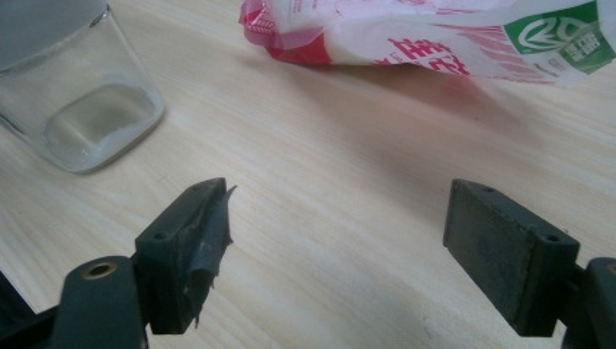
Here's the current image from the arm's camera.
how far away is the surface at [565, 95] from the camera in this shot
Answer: I'd estimate 18 centimeters.
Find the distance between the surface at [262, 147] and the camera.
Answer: That's 18 centimeters.
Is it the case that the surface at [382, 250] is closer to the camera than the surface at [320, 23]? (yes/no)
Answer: Yes
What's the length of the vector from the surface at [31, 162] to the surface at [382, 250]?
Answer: That's roughly 21 centimeters.
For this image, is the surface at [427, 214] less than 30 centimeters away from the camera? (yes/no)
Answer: Yes
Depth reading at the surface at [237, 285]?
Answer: Close to 14 centimeters.
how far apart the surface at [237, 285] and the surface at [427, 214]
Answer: About 9 centimeters, straight-line.
